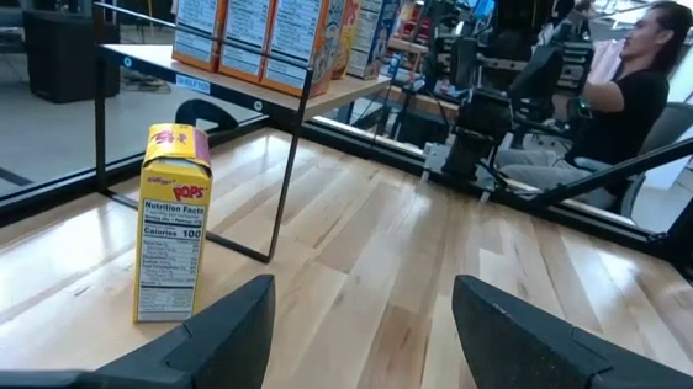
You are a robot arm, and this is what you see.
[INFO] the orange box seen at (200, 44) ahead of fingertips along the tool axis: 29cm
[INFO] the orange box seen at (200, 44) horizontal offset from tool tip: 13cm left
